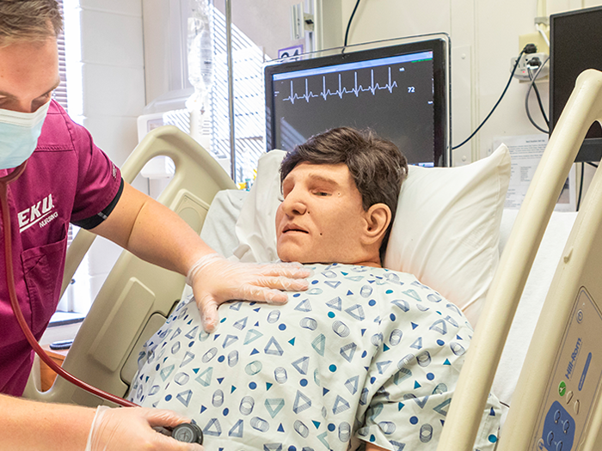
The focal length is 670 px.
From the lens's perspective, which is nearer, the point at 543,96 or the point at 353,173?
the point at 353,173

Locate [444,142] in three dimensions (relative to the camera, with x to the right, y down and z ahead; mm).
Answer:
(416, -246, 2046)

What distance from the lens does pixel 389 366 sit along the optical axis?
1140 mm

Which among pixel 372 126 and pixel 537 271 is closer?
pixel 537 271

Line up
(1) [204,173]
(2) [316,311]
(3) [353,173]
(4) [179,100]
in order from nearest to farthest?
(2) [316,311] < (3) [353,173] < (1) [204,173] < (4) [179,100]

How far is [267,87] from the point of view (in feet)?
7.70

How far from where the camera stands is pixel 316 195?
1469mm

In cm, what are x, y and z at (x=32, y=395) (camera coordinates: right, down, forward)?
(-63, 40, 150)

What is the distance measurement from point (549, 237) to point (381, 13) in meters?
1.23

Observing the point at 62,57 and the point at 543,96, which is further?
the point at 62,57

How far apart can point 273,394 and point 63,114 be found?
2.45ft

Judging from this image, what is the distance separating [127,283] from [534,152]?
133cm

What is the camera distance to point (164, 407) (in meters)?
1.16

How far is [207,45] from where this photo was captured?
124 inches

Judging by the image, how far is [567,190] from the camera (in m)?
2.19

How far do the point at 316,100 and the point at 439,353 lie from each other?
1.28 meters

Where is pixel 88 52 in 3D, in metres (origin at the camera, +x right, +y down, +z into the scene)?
(-1.06, -0.86, 3.24)

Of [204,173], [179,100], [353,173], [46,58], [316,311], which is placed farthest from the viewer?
[179,100]

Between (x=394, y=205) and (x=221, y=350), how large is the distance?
57 cm

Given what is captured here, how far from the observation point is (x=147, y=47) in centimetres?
349

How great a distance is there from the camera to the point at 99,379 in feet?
5.27

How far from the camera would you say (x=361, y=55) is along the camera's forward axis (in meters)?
2.14

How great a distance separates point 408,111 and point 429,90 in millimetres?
87
